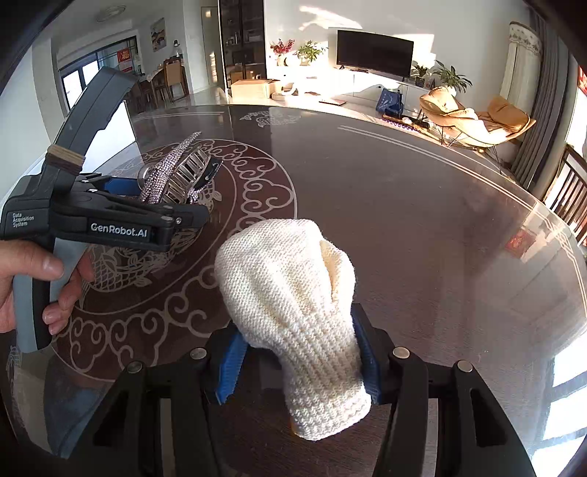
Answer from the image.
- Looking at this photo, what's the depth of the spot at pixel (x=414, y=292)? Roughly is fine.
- I'd say 0.13 meters.
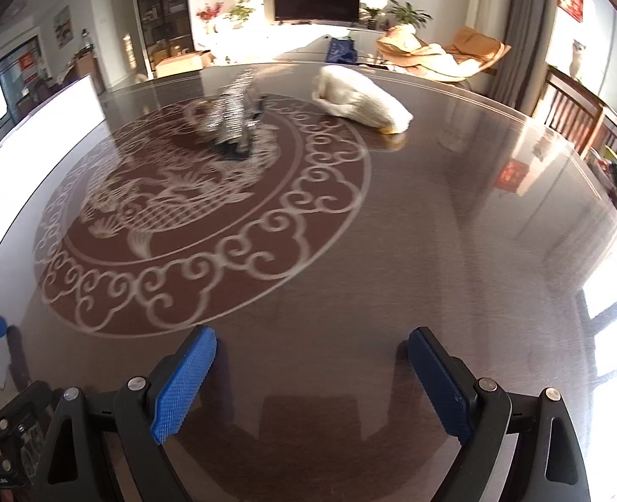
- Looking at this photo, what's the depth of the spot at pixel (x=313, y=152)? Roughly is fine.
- I'd say 0.20 meters.
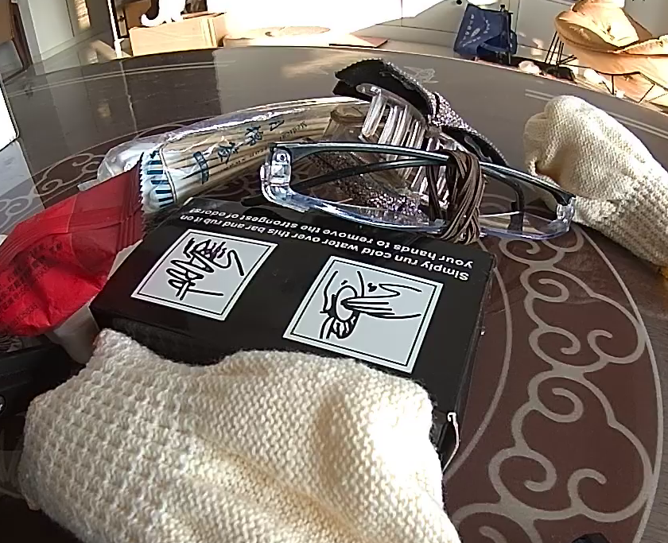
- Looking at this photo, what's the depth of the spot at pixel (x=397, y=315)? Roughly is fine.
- I'd say 0.11 meters.
